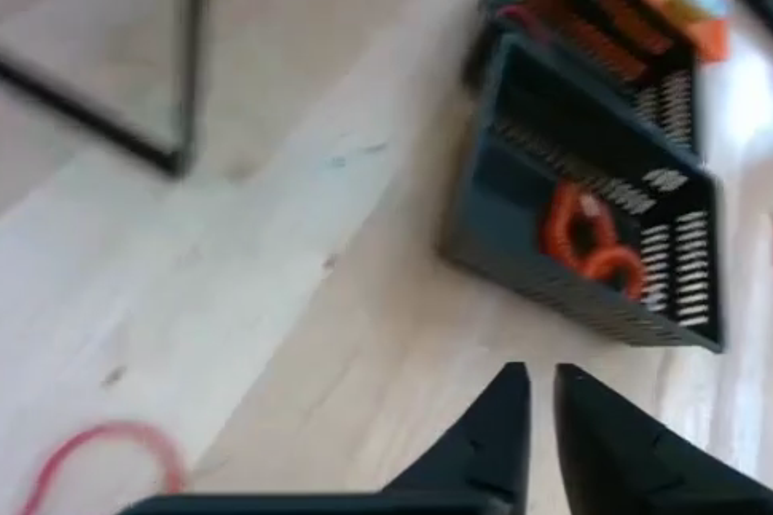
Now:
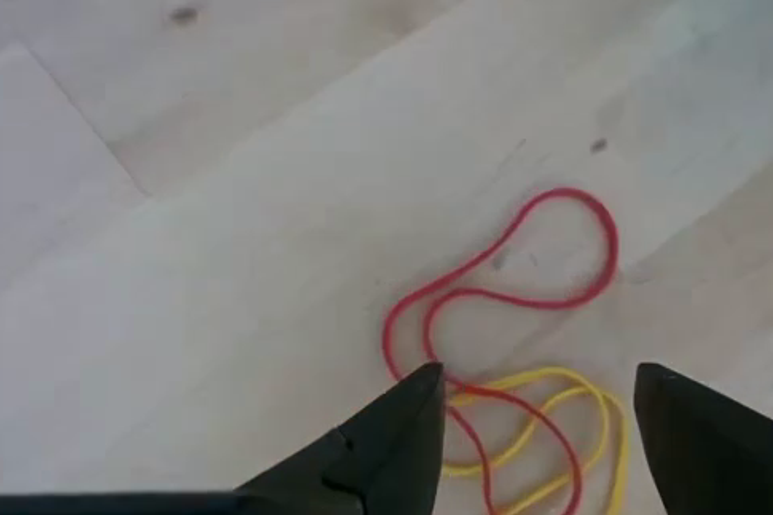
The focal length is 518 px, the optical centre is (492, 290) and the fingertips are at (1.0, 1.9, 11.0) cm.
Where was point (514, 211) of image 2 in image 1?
[35, 474]
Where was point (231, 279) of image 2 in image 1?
out of view
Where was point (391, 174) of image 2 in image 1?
out of view
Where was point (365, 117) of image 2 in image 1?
out of view
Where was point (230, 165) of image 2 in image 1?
out of view
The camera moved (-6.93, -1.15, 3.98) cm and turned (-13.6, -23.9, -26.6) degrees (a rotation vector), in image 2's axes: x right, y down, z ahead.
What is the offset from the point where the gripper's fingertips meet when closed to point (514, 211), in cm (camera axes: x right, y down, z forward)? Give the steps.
Same point in image 1: (35, 474)
Lens distortion: small
With the camera's turn undone = (35, 474) rotated by (13.6, 23.9, 26.6) degrees = (327, 194)
Parallax in x = 327 - 514 = -187 px
Pixels from centre = 327 - 492 = -165 px
Depth = (focal length * move right - pixels from centre * move ahead) / parallax = (518 * (-6.93) - (-165) * 3.98) / (-187) = (-3589.74 - (-656.7)) / (-187) = -2933.04 / (-187) = 15.7 cm
Right of the camera = (x - centre x) * depth / focal length = (514 - 492) * 15.7 / 518 = 0.7 cm
Down from the camera = (y - centre y) * depth / focal length = (211 - 290) * 15.7 / 518 = -2.4 cm
Offset = (right, down, depth) - fingertips = (0.7, -2.4, 15.7) - (1.0, 1.9, 11.0) = (-0.3, -4.3, 4.7) cm
Between the fingers? no
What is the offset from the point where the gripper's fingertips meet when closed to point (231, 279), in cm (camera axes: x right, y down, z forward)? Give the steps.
Same point in image 1: out of view, so can't triangulate
Estimated depth ≈ 13.8 cm
Right of the camera = (x - centre x) * depth / focal length = (231 - 492) * 13.8 / 518 = -7.0 cm
Down from the camera = (y - centre y) * depth / focal length = (279 - 290) * 13.8 / 518 = -0.3 cm
Offset = (right, down, depth) - fingertips = (-7.0, -0.3, 13.8) - (1.0, 1.9, 11.0) = (-8.0, -2.2, 2.8) cm
Between the fingers? no
